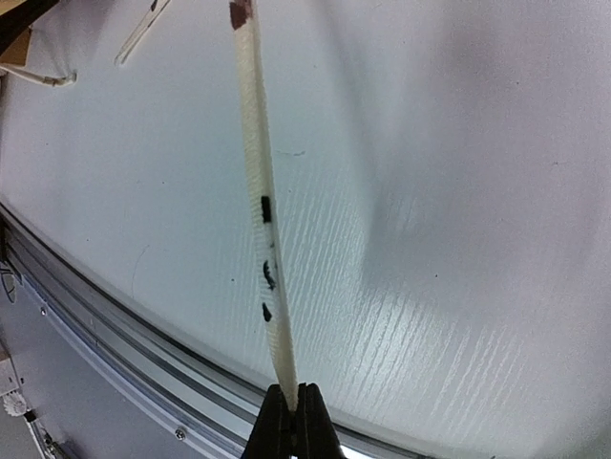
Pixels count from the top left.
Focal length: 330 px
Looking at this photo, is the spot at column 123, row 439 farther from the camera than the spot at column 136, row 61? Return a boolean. true
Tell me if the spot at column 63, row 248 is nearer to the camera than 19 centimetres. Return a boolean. false
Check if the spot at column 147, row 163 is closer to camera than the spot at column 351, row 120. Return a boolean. false
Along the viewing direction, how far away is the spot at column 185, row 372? ~21.0 centimetres
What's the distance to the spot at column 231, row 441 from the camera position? ~20.2 centimetres
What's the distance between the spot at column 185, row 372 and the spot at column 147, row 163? ~15.0 centimetres
